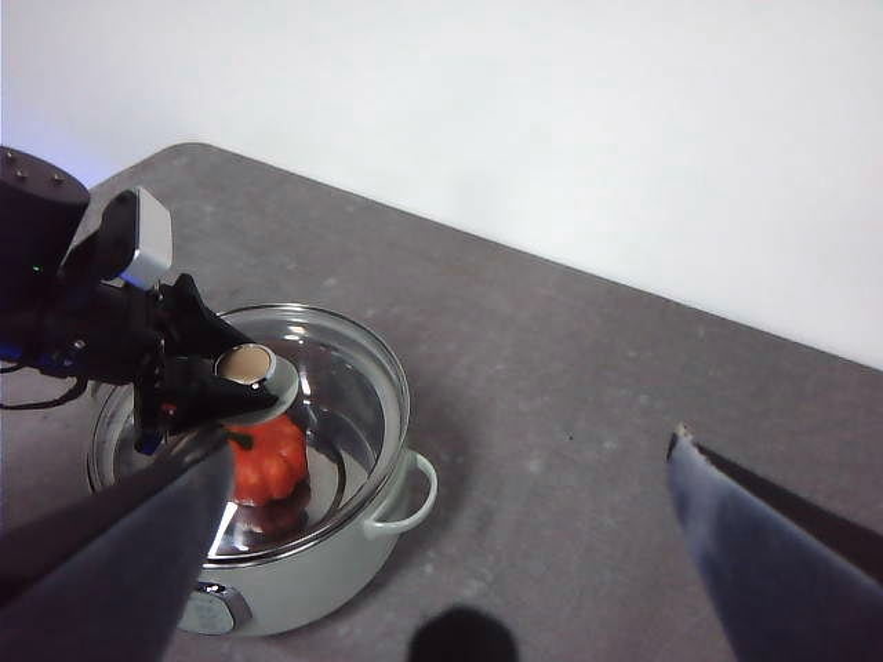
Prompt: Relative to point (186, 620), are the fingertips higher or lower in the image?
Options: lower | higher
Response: higher

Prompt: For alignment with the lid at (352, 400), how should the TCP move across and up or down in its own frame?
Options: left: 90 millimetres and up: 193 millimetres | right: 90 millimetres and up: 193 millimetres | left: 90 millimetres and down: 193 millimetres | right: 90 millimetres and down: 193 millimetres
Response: left: 90 millimetres and down: 193 millimetres

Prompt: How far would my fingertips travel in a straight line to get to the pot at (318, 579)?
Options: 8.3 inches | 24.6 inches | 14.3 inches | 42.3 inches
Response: 14.3 inches

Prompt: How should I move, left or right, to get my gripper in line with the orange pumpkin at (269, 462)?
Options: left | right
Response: left

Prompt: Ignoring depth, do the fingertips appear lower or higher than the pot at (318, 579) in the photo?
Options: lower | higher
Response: higher

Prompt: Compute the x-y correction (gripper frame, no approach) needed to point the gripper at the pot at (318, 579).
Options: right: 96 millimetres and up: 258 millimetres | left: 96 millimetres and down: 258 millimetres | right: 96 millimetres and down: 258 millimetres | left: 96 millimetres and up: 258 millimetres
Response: left: 96 millimetres and down: 258 millimetres

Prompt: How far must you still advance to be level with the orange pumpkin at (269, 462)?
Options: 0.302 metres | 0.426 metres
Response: 0.302 metres

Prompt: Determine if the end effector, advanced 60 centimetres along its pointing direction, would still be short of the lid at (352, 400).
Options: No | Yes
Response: No

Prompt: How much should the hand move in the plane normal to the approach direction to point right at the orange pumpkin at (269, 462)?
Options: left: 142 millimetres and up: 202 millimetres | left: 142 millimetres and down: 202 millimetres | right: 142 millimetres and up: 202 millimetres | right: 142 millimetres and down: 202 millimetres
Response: left: 142 millimetres and down: 202 millimetres

